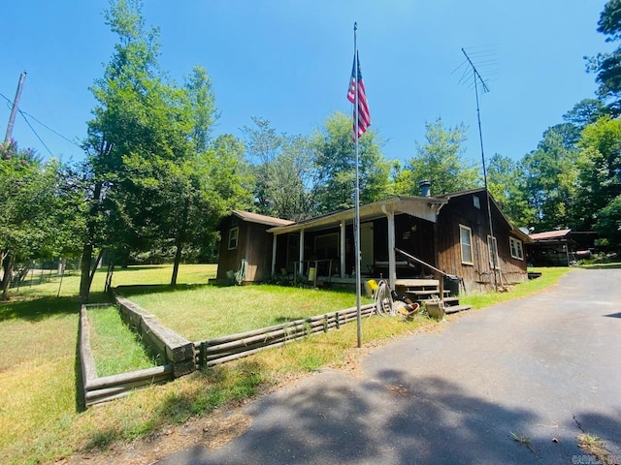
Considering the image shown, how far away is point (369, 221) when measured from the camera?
11.8m

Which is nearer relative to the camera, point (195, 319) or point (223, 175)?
point (195, 319)

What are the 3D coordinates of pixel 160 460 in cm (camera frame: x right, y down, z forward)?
(-122, 186, 225)

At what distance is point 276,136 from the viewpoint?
27094 millimetres

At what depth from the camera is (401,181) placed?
31.7 meters

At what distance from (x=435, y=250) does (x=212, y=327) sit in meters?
7.66

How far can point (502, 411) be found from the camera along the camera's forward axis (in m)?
2.88

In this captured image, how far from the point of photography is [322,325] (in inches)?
217

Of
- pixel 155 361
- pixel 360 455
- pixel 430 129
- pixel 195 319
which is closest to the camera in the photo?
pixel 360 455

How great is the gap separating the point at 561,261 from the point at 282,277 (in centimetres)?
2879

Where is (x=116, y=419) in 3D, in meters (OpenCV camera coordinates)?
(-1.94, 1.88, 2.77)

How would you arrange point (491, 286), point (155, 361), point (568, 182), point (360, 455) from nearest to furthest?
point (360, 455) < point (155, 361) < point (491, 286) < point (568, 182)

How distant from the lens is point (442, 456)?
2197mm

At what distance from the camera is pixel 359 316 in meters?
4.85

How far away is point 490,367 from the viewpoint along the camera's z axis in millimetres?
4023

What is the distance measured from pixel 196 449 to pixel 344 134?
29.3 m

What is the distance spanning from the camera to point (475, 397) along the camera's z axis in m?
3.16

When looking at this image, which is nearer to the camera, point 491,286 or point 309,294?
point 309,294

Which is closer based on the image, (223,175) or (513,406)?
(513,406)

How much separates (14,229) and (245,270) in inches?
317

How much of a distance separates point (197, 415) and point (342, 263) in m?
7.59

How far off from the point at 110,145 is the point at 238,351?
39.5 ft

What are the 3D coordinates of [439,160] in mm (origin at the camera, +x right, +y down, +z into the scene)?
(13630, -7663, 29312)
